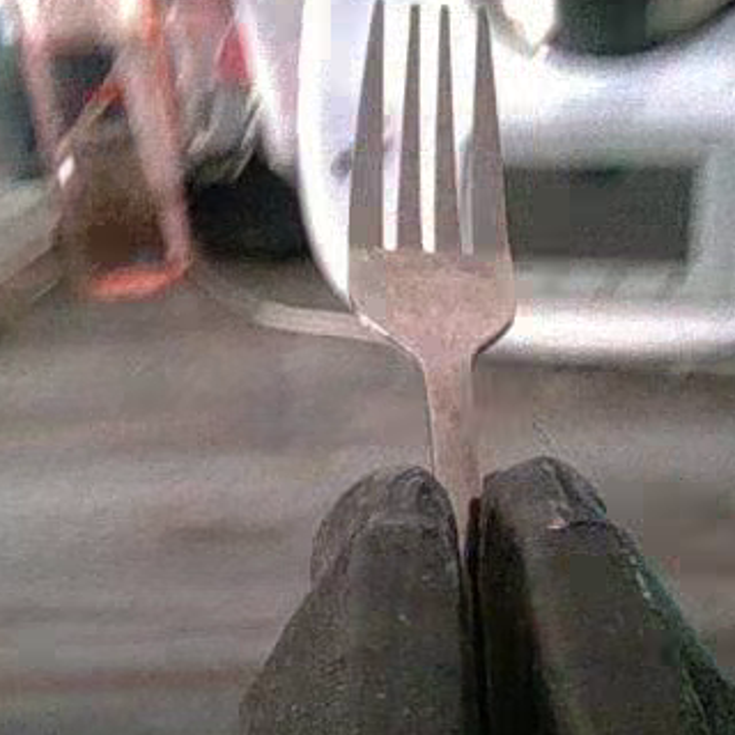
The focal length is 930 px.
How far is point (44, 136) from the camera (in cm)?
52.4
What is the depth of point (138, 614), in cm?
28.0
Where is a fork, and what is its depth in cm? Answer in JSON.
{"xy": [439, 304], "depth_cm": 12.4}
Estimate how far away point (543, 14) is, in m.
0.43
